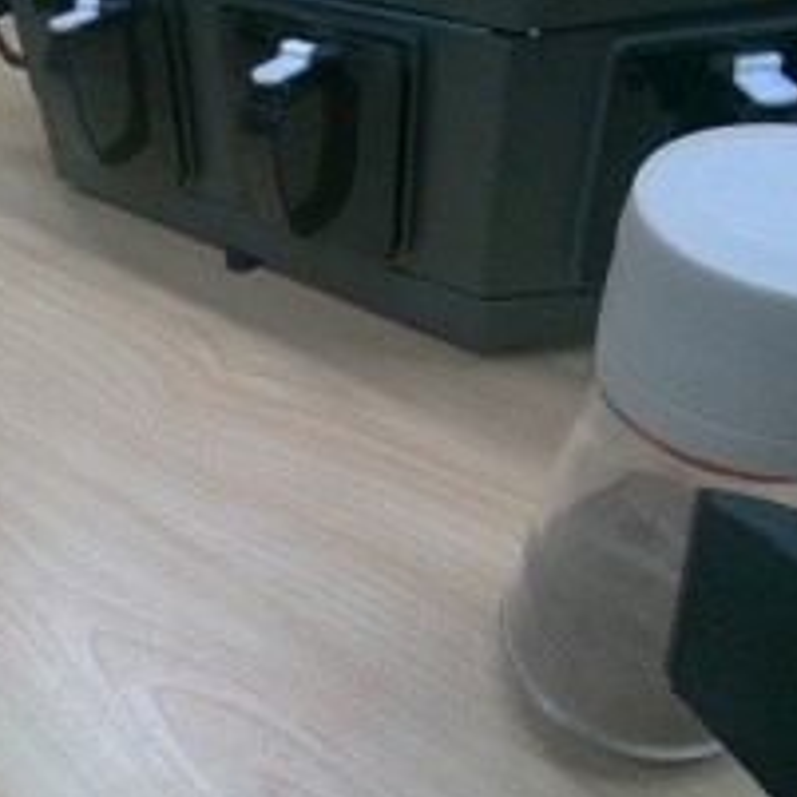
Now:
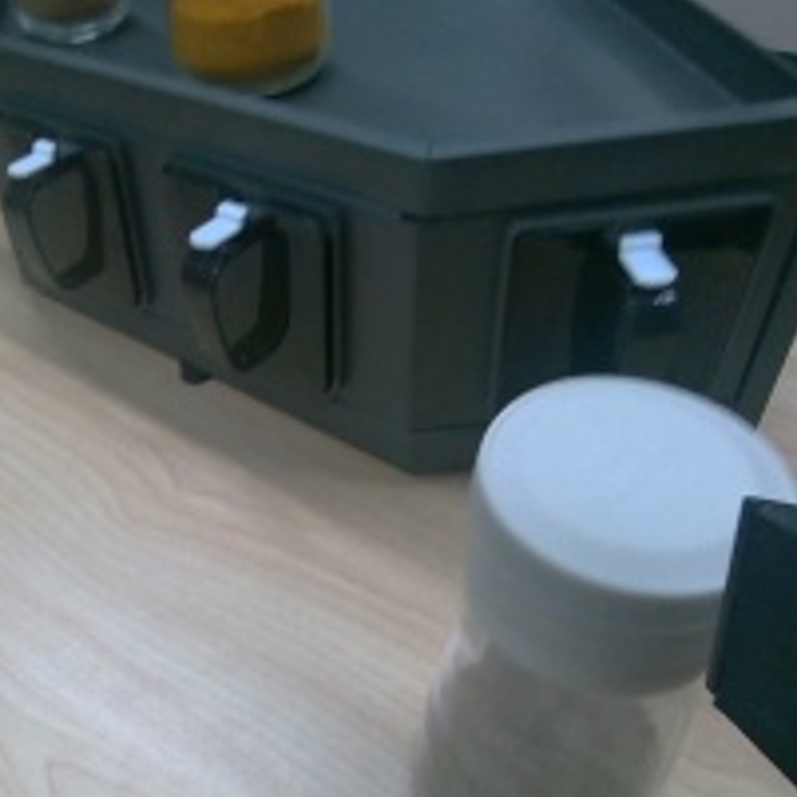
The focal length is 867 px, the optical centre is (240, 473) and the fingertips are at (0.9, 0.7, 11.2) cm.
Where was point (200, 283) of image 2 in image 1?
[261, 130]
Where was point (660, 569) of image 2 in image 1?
out of view
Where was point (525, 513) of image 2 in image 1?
[691, 246]
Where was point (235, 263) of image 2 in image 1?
[299, 107]
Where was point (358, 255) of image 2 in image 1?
[437, 89]
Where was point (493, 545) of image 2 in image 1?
[655, 279]
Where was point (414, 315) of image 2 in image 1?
[498, 155]
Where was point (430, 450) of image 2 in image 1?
[502, 322]
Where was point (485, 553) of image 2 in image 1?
[633, 306]
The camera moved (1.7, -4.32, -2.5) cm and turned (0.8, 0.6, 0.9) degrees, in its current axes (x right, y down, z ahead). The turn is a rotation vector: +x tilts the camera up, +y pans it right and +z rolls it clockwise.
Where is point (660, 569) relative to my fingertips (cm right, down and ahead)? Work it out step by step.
Same point in image 1: out of view, so can't triangulate
Estimated depth ≈ 15.1 cm
Right of the camera = (x − centre x) × depth / focal length = (660 − 240) × 15.1 / 867 = 7.3 cm
Down from the camera = (y − centre y) × depth / focal length = (569 − 473) × 15.1 / 867 = 1.7 cm
Offset = (right, down, depth) − fingertips = (7.3, 1.7, 15.1) − (0.9, 0.7, 11.2) = (6.4, 1.0, 3.9) cm
Between the fingers? no
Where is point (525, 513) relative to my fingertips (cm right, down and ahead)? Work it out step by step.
Same point in image 1: (691, 246)
Lens distortion: small
Without the rotation = (691, 246) rotated by (-0.8, -0.6, -0.9) degrees = (674, 253)
Shift in y = 253 − 513 = -260 px
Pixels from centre = 253 − 473 = -220 px
Depth = (focal length × move down − pixels from centre × move ahead) / shift = (867 × (-4.32) − (-220) × (-2.5)) / (-260) = (-3745.44 − 550) / (-260) = -4295.44 / (-260) = 16.5 cm
Right of the camera = (x − centre x) × depth / focal length = (525 − 240) × 16.5 / 867 = 5.4 cm
Down from the camera = (y − centre y) × depth / focal length = (513 − 473) × 16.5 / 867 = 0.8 cm
Offset = (right, down, depth) − fingertips = (5.4, 0.8, 16.5) − (0.9, 0.7, 11.2) = (4.5, 0.1, 5.3) cm
Between the fingers? no
